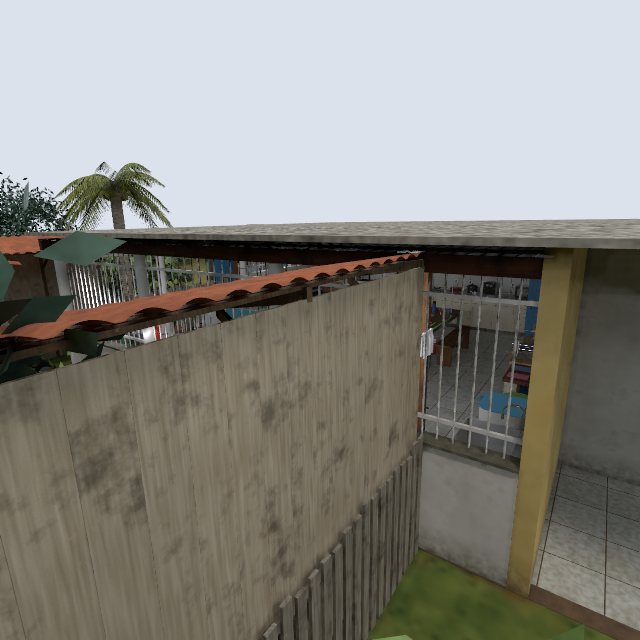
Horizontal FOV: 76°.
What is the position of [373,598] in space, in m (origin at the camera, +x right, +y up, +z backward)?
(0.362, -1.884, -2.749)

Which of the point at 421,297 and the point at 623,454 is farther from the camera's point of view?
the point at 623,454

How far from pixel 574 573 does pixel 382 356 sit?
8.263 ft

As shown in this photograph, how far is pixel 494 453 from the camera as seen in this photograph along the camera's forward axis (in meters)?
3.048

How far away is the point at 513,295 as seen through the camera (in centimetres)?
978.7

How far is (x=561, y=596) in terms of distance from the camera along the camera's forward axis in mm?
3027

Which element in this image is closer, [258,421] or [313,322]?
[258,421]

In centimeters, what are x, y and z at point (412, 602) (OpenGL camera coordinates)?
(68.5, -209.1, -300.7)

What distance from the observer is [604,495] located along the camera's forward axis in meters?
4.101

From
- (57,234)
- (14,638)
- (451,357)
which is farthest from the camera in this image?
(451,357)

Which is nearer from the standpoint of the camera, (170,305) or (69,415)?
(69,415)

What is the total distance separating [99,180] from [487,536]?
10.478 meters

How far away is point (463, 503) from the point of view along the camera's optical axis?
316.7 cm

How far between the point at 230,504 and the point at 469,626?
7.745 ft

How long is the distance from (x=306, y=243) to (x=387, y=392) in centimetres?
192.7

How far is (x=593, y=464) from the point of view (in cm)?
443.2

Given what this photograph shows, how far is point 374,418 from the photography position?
2523 mm

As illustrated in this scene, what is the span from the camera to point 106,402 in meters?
1.095

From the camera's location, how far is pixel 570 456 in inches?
179.08

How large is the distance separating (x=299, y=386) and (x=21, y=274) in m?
8.427

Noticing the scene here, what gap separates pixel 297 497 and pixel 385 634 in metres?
1.664

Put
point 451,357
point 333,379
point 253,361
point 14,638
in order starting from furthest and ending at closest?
1. point 451,357
2. point 333,379
3. point 253,361
4. point 14,638

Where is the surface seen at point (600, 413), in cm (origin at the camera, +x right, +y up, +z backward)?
(296.3, -98.8, -429.2)
